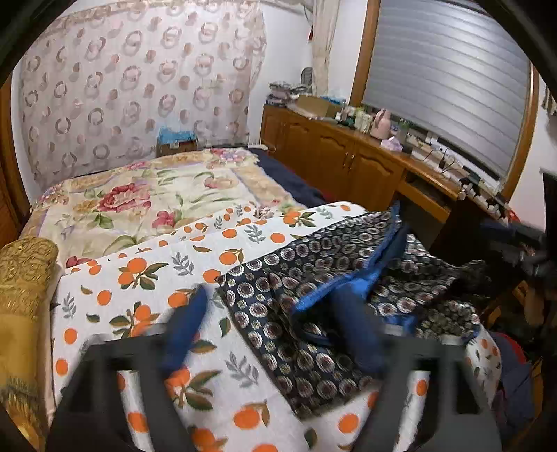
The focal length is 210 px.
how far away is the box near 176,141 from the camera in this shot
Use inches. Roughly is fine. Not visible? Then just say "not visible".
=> 55 in.
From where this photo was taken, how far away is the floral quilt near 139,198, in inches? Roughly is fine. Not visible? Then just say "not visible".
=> 28 in.
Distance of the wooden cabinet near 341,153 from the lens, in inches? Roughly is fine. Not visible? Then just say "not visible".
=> 52 in.
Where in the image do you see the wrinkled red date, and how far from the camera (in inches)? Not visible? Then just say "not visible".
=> not visible
